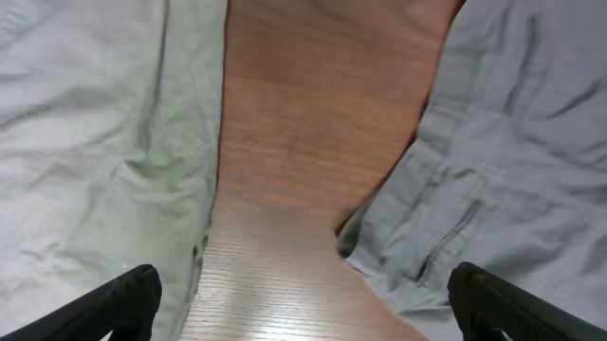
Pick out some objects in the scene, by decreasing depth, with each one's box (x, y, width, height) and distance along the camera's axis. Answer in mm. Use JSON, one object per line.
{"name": "gray cloth", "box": [339, 0, 268, 340], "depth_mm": 377}
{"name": "light gray-green cloth", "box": [0, 0, 227, 341], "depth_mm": 276}

